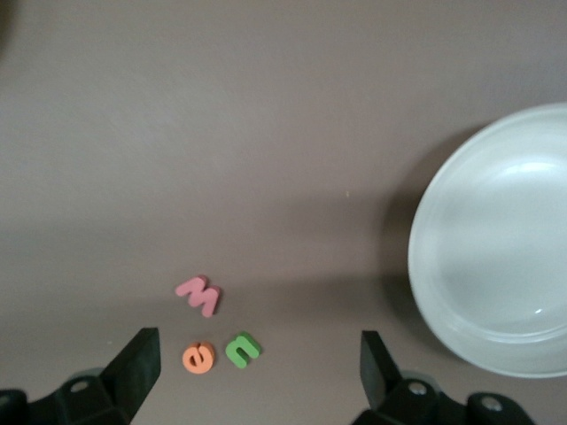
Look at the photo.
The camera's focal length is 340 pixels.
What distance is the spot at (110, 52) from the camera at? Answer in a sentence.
The distance from the camera to the spot at (110, 52) is 25.9 cm.
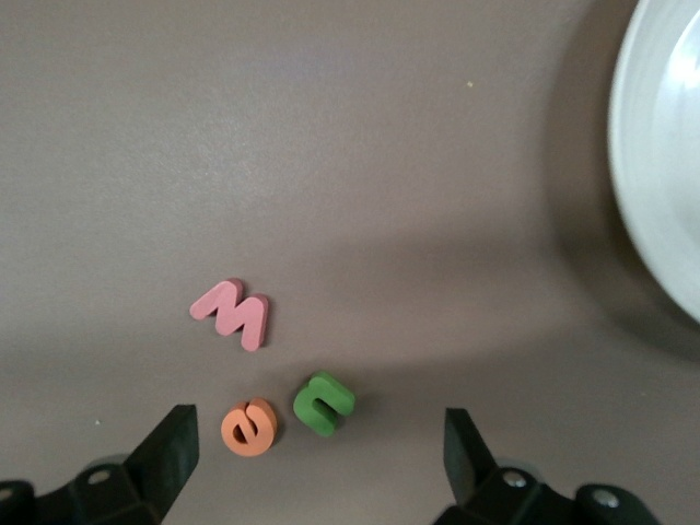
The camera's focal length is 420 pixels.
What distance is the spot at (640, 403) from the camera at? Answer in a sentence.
The distance from the camera to the spot at (640, 403) is 19.1 cm.
